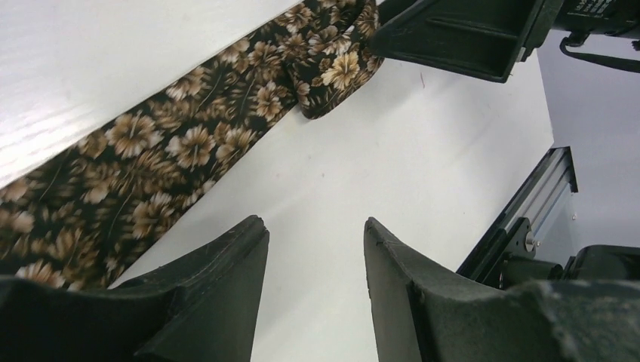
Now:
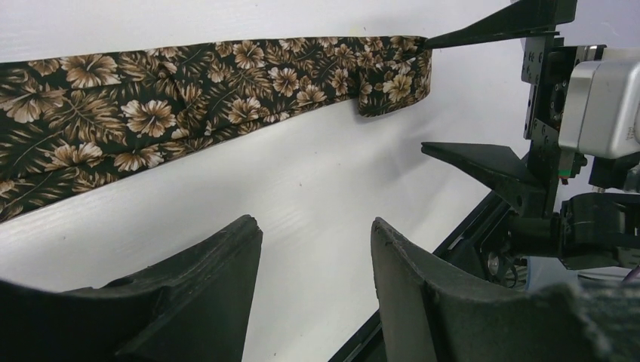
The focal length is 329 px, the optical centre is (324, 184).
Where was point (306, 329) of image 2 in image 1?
out of view
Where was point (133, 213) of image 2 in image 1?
out of view
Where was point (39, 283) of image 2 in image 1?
out of view
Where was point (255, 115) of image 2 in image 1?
hidden
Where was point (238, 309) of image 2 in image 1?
on the gripper
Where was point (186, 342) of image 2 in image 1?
on the gripper
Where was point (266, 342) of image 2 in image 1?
out of view
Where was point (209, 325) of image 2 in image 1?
on the gripper
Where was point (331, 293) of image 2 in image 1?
out of view
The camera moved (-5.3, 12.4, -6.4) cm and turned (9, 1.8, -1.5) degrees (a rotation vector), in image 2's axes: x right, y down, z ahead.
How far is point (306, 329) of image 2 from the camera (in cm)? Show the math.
In image 1: out of view, so can't triangulate
Depth ≈ 24.7 cm
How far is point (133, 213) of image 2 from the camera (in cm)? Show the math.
In image 1: out of view, so can't triangulate
Depth ≈ 18.2 cm
